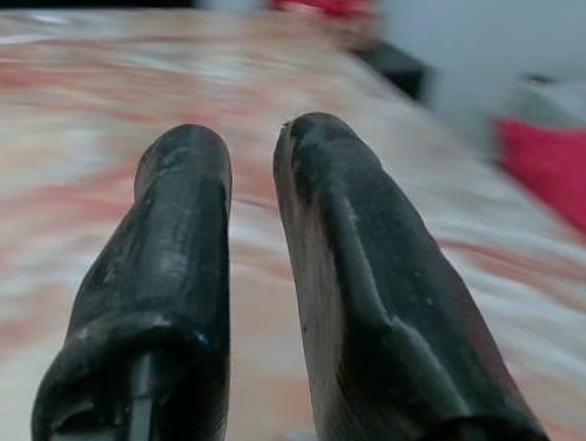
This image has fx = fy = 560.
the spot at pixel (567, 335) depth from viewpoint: 279 mm.
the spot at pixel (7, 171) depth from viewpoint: 345 mm.
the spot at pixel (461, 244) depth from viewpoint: 333 mm.
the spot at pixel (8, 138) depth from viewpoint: 383 mm.
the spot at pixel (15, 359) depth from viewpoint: 223 mm.
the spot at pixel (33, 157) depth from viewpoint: 362 mm.
